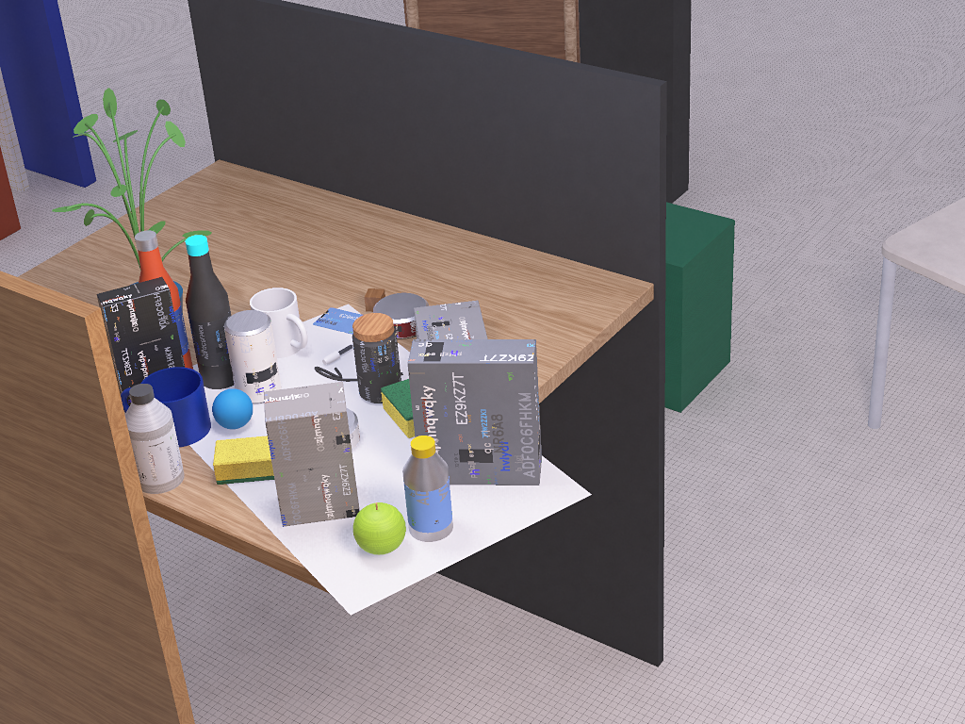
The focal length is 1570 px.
From this vantage point, how far off is the bottle at (427,492)?
[a] 0.7 metres [b] 1.2 metres [c] 1.9 metres [d] 3.2 metres
c
Please compare the mug at (282,320) and the box at (479,407) and say which is nearer to the camera.
[a] the mug [b] the box
b
Estimate the real-world distance between the surface at (423,505) and the mug at (282,320).
[a] 0.5 metres [b] 2.6 metres [c] 0.9 metres [d] 1.5 metres
a
